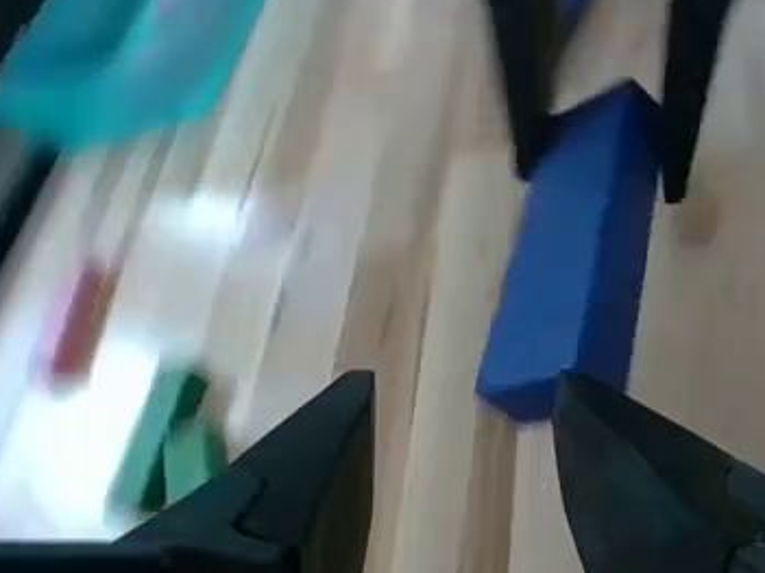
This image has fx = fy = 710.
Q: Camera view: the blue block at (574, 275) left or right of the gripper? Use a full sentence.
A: To line up with the blue block at (574, 275), the gripper must shift right.
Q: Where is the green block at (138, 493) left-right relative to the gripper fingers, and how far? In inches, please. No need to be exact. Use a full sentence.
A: The off-center distance of the green block at (138, 493) from the gripper centerline is 5 in to the left.
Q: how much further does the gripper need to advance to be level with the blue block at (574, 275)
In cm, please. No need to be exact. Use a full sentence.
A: The blue block at (574, 275) lies ahead of the gripper tips, along the gripper axis, by 3 cm.
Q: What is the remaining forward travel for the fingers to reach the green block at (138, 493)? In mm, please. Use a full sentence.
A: The green block at (138, 493) lies ahead of the gripper tips, along the gripper axis, by 161 mm.
